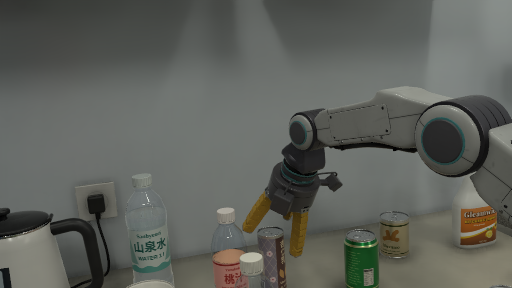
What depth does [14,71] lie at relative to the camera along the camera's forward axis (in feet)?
3.31

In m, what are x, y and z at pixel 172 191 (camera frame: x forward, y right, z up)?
(1.146, -0.197, -0.112)

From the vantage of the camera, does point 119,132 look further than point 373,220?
No

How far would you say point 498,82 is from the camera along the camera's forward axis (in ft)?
4.43

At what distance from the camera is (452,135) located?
551 millimetres

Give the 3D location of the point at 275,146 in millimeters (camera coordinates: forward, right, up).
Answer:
(1199, 48, -6)

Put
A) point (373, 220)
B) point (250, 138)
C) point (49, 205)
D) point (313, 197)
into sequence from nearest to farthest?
point (313, 197) → point (49, 205) → point (250, 138) → point (373, 220)

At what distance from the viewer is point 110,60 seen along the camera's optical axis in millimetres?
1058

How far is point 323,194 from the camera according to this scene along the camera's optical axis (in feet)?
4.13

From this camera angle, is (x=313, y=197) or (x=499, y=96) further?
(x=499, y=96)

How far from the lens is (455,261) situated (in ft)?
3.48

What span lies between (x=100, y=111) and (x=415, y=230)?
0.82m

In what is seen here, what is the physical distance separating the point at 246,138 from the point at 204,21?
0.29 m

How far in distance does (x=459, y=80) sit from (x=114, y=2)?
0.91 metres

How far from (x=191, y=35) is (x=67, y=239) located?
21.19 inches

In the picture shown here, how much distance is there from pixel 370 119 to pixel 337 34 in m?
0.58

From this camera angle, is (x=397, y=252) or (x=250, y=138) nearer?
(x=397, y=252)

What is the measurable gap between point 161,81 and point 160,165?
193 mm

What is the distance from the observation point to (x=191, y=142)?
113.8 centimetres

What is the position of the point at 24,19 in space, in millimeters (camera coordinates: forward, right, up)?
(998, -475, 255)

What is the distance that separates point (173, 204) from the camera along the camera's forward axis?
115.1 centimetres

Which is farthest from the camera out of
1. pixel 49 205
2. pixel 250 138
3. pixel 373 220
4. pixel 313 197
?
pixel 373 220

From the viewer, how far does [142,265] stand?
0.96m
